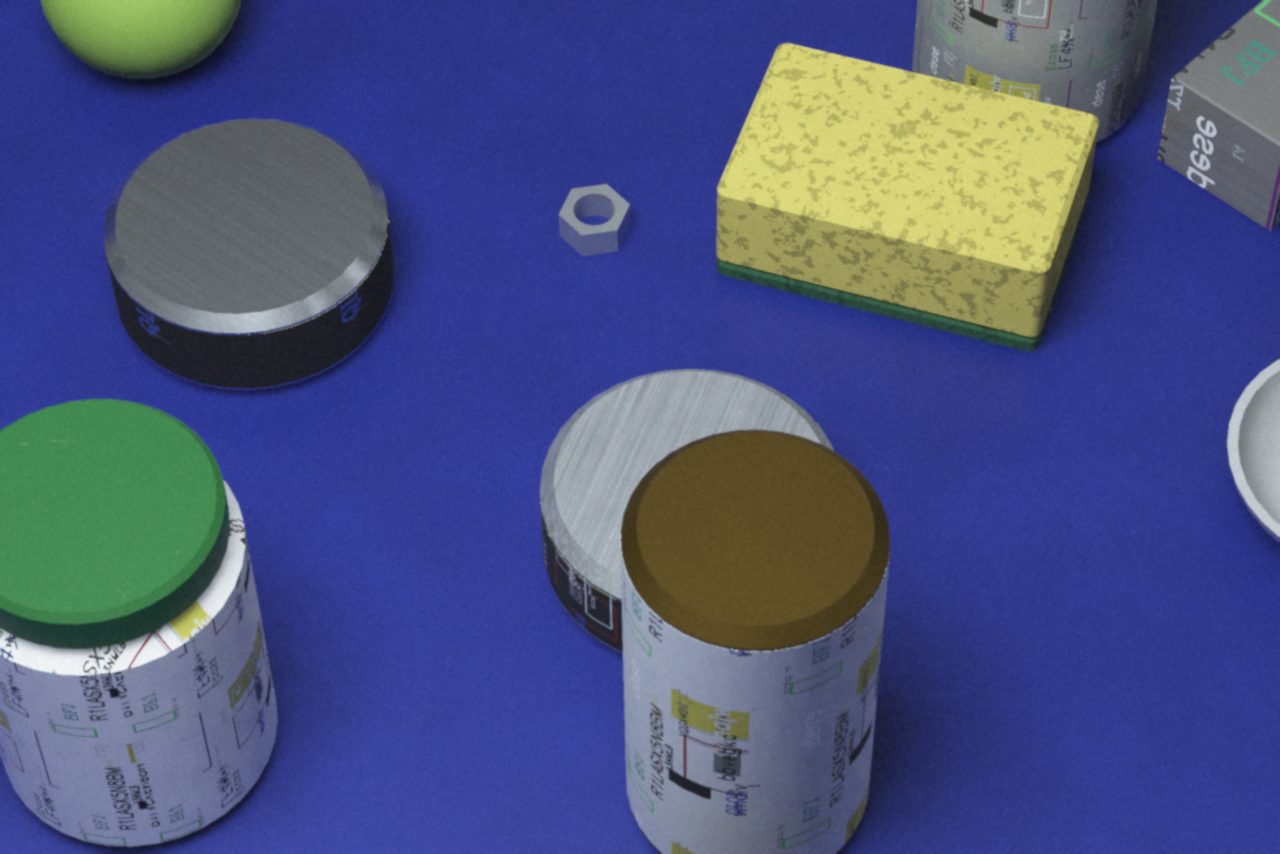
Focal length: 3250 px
Tell me how far into the scene the sponge @ [905, 195] sits, measured from the camera. In millimetres, please. Answer in JSON.
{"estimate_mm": 966}
Tell me how far into the scene the can @ [751, 645] sits, measured from the camera. In millimetres, please. Answer in JSON.
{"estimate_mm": 775}
Tell me how far into the scene the jar @ [126, 626] sits, measured from the camera. In millimetres, please. Answer in JSON.
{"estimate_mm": 799}
Tell me how far into the scene the spot at [1122, 769] sits, measured from the camera. In millimetres, please. Answer in JSON.
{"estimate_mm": 892}
Tell me how far into the scene the spot at [572, 445] sits, measured from the camera. In millimetres, please. Answer in JSON.
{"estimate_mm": 917}
Tell me how far into the scene the spot at [1080, 166] sits, measured from the camera. In millimetres, please. Answer in JSON.
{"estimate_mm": 974}
Is the spot at [765, 826] more remote from the camera than the spot at [493, 57]? Answer in JSON.
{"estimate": false}
